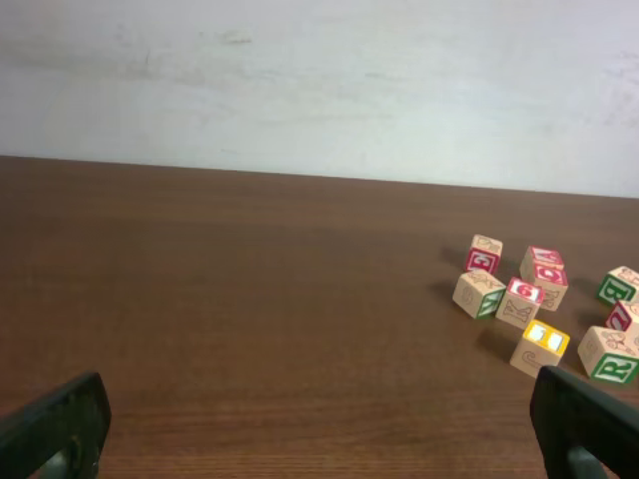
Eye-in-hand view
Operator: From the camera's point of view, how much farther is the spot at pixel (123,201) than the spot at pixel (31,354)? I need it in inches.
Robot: Roughly 8.0 inches.
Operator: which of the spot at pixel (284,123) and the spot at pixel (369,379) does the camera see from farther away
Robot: The spot at pixel (284,123).
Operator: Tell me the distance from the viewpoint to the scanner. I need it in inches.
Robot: No scanner in view, so I can't say.
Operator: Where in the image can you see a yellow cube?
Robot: (542,343)
